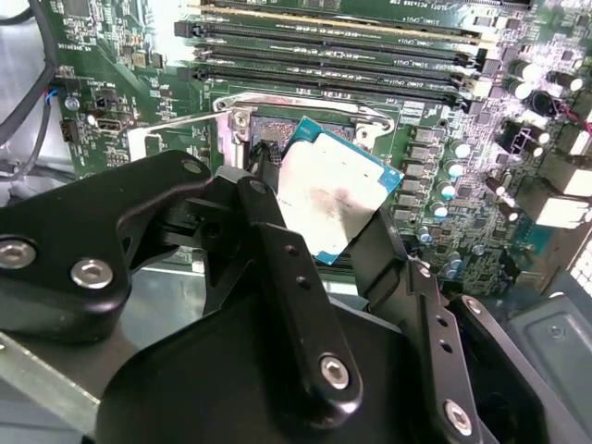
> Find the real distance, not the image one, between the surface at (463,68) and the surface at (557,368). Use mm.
160 mm
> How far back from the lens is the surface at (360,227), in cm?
Maybe 15.7 cm.
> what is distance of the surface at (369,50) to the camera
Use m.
About 0.189 m.
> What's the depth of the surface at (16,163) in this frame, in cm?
25.1 cm, roughly.
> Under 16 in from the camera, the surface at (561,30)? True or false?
True.
